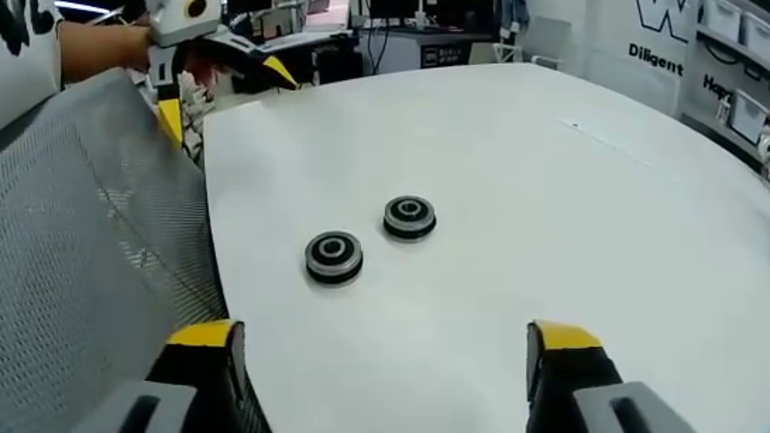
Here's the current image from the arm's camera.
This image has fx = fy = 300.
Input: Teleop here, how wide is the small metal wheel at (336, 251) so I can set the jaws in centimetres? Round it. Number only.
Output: 4
